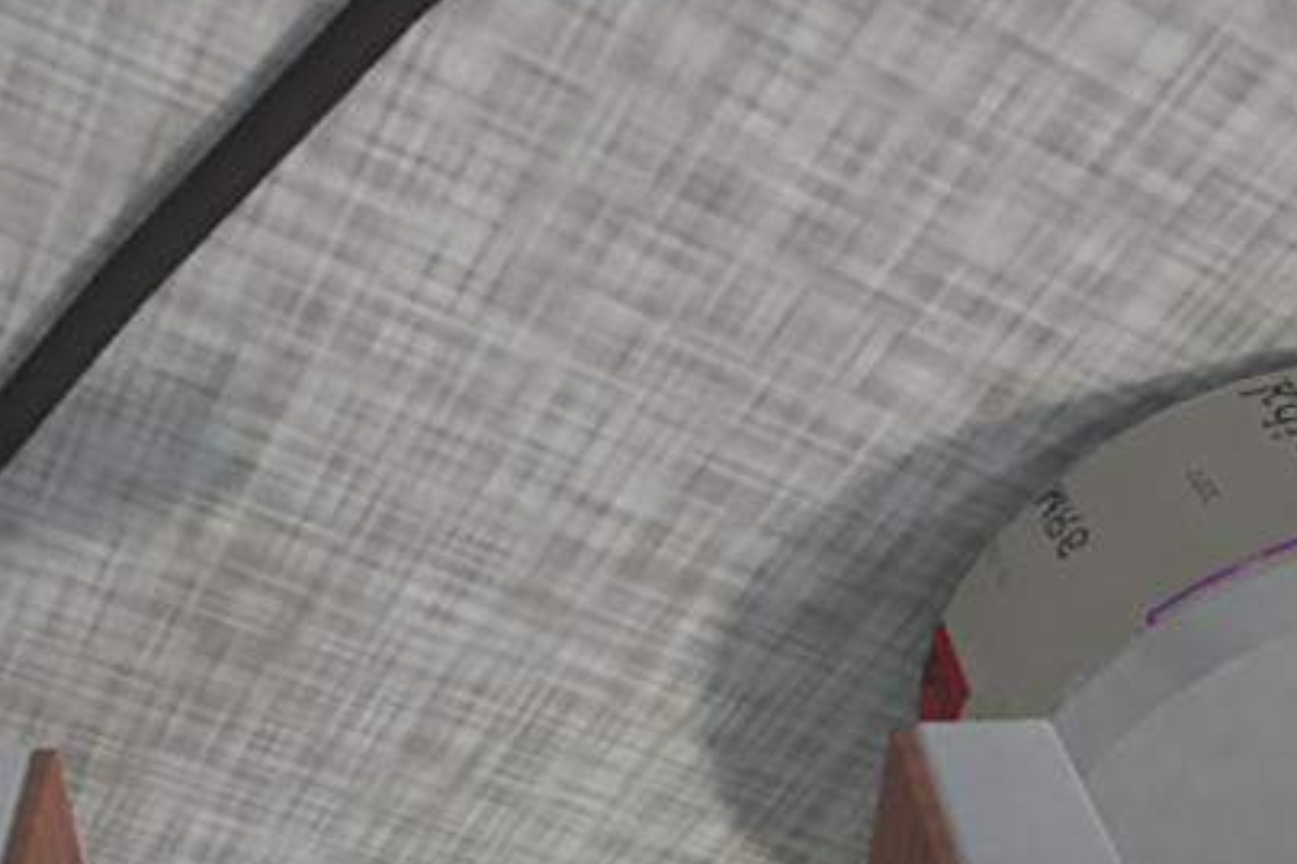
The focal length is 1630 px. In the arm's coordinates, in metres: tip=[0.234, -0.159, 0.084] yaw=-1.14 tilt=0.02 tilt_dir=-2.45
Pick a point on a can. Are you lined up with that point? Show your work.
Can: at (1272, 698)
Going straight down, the gripper lands at: (459, 303)
Offset right in the picture: about 0.076 m
Offset up in the picture: about -0.025 m
Picture right, in the arm's axes = (cos(yaw), sin(yaw)) = (cos(-1.14), sin(-1.14)) = (0.418, -0.909)
Picture up, in the arm's axes = (-sin(yaw), cos(yaw)) = (0.909, 0.418)
Move = offset right * picture right + offset up * picture up = 0.076 * (0.418, -0.909) + (-0.025) * (0.909, 0.418) = (0.009, -0.080) m
New position = tip + move = (0.234, -0.159) + (0.009, -0.080) = (0.243, -0.239) m
Distance to move = sqrt(0.009^2 + (-0.080)^2) = 0.081 m
Lined up (within 0.02 m)? 0.081 >= 0.02, so no
